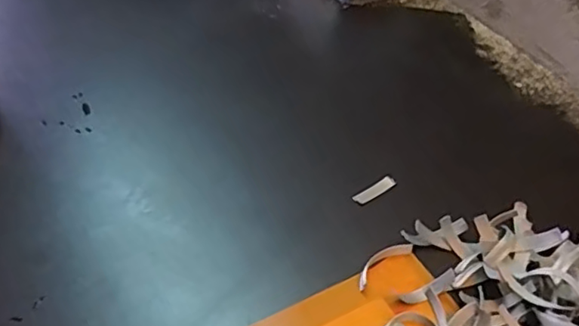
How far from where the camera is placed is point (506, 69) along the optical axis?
57.7 centimetres

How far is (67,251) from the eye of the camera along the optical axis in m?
0.388

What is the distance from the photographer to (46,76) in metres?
0.523

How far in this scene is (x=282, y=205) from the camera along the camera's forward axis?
1.414ft

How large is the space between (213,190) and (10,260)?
5.80 inches

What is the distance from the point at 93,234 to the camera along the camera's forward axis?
40.1 cm

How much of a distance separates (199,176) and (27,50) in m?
0.243

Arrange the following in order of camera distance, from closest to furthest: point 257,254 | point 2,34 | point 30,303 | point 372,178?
point 30,303
point 257,254
point 372,178
point 2,34

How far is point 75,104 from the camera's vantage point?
49.5cm

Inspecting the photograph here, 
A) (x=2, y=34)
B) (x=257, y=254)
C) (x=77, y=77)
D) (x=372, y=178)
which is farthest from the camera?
(x=2, y=34)

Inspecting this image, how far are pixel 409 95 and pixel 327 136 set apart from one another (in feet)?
0.333

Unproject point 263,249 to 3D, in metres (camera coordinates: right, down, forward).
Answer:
(-0.019, 0.060, 0.402)

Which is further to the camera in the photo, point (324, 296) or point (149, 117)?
point (149, 117)

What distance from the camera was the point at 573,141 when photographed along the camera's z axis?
0.508 m

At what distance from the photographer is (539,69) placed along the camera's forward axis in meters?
0.584

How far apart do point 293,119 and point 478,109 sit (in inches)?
6.75

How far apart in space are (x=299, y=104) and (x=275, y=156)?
6.7 centimetres

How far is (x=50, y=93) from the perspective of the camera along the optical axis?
0.505 m

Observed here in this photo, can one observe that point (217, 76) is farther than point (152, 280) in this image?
Yes

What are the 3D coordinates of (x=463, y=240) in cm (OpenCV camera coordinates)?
(12.3, 5.6, 41.7)

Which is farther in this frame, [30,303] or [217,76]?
[217,76]

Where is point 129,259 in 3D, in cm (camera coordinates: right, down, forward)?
(-10.8, 6.5, 38.6)

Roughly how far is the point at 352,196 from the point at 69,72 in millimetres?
283
